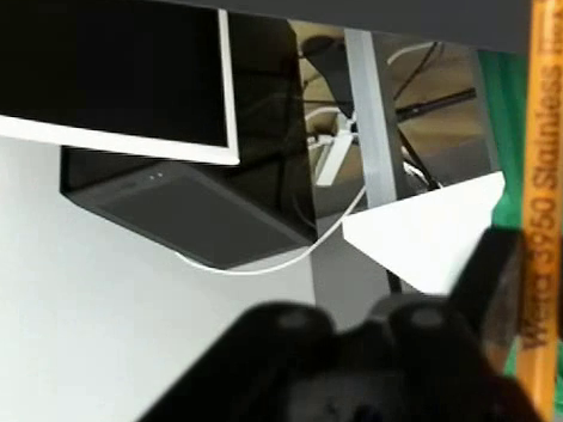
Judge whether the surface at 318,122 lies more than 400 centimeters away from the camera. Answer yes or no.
No.
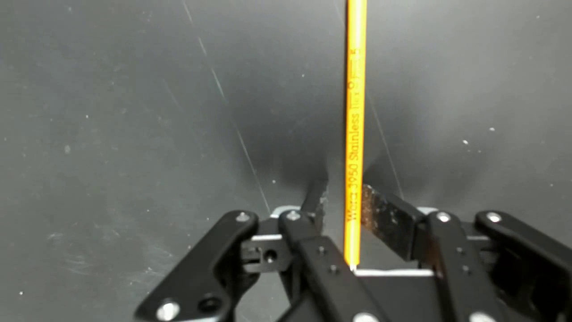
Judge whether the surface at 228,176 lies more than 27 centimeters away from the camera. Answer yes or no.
No.
